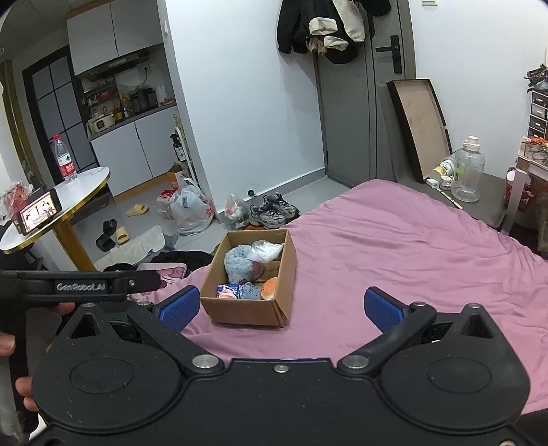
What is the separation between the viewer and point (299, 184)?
182.3 centimetres

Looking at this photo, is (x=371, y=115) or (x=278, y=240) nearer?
(x=278, y=240)

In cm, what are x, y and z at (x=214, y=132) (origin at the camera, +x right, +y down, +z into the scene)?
(-38.3, -52.7, 134.7)

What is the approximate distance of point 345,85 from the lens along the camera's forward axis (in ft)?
4.443

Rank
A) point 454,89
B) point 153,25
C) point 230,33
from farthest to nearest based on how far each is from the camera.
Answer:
1. point 153,25
2. point 230,33
3. point 454,89

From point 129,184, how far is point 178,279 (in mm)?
1599

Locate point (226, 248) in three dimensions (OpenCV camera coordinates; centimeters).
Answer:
(-12.7, 5.2, 57.1)

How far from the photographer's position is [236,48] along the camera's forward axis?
3.800 feet

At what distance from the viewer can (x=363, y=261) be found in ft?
1.832

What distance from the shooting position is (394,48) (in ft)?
3.085

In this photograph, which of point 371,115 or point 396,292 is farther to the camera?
point 371,115

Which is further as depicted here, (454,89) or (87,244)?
(87,244)

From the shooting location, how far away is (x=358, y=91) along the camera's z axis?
1293 mm

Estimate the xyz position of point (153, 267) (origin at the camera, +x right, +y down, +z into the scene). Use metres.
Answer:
(-0.656, 0.208, 1.171)

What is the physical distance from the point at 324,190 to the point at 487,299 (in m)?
1.435

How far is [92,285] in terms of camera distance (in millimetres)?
123

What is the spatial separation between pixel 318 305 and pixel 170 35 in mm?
1407

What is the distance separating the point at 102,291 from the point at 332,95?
168.2 centimetres

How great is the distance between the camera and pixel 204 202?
4.940 feet

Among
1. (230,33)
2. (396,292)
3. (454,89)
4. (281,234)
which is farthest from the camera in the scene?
(230,33)

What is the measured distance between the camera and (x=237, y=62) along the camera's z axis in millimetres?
1208

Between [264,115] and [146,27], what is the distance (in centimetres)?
169.2

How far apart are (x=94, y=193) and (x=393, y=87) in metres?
1.054
